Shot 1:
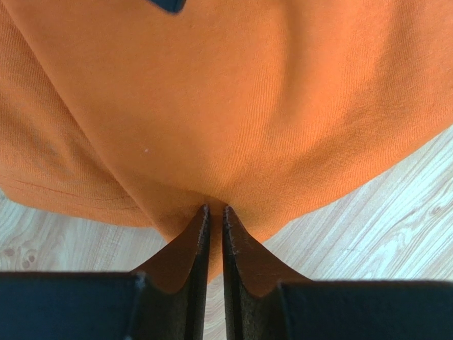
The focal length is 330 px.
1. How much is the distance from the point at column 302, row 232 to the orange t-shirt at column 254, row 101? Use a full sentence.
Measured point to point, the point at column 302, row 232 and the orange t-shirt at column 254, row 101 are 83mm apart.
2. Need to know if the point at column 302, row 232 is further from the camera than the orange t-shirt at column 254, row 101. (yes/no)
yes
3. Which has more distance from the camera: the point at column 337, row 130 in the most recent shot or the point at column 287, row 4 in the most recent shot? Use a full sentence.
Given the point at column 287, row 4 in the most recent shot and the point at column 337, row 130 in the most recent shot, the farther one from the lens is the point at column 337, row 130 in the most recent shot.
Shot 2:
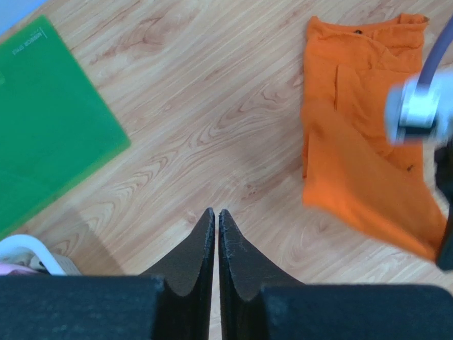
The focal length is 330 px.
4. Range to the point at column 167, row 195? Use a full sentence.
The point at column 167, row 195 is at a depth of 472mm.
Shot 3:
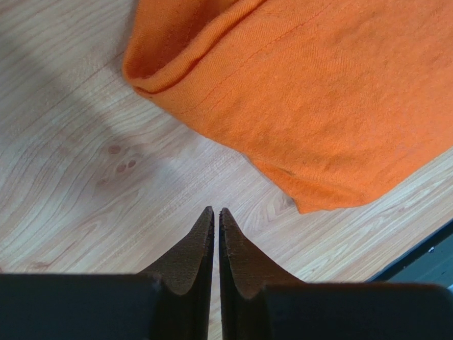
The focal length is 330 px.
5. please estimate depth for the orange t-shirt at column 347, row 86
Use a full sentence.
In this image, the depth of the orange t-shirt at column 347, row 86 is roughly 154mm.
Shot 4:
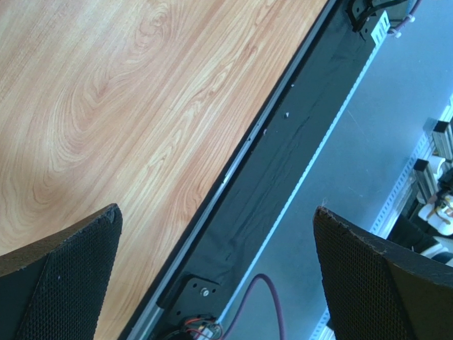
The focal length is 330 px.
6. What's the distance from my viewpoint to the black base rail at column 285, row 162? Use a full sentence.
From the lens, the black base rail at column 285, row 162 is about 472mm away.
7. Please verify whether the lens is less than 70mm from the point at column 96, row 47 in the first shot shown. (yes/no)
no
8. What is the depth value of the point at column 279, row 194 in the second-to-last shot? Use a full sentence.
In camera coordinates, the point at column 279, row 194 in the second-to-last shot has a depth of 208mm.
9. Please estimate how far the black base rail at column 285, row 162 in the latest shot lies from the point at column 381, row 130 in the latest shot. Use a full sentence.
Going straight from the black base rail at column 285, row 162 in the latest shot to the point at column 381, row 130 in the latest shot covers 271mm.
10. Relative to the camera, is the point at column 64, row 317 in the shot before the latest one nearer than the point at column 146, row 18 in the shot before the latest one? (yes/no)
yes
